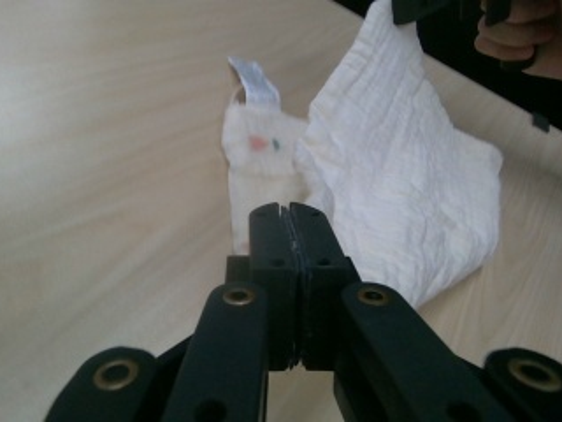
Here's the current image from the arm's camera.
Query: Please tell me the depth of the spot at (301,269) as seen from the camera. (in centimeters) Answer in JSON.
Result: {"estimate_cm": 8.4}
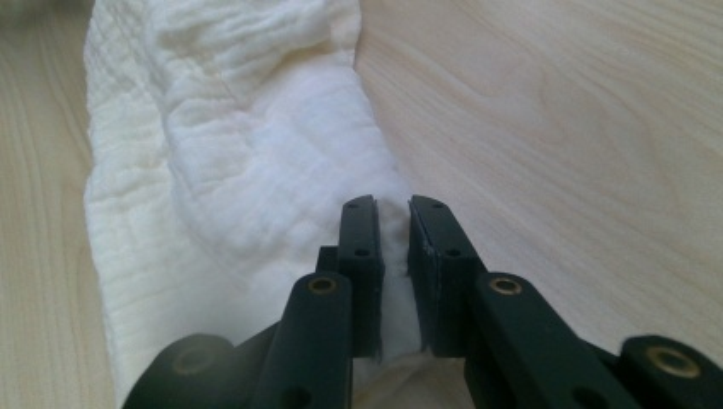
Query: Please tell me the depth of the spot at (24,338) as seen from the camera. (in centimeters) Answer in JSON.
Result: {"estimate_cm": 14.0}
